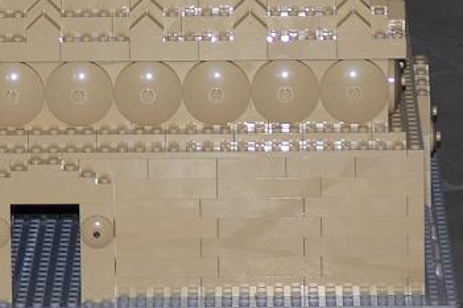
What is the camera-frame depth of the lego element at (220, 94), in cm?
200.1
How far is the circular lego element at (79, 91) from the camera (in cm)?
200.6
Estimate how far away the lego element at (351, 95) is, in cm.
199.8
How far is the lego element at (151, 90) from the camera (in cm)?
200.3
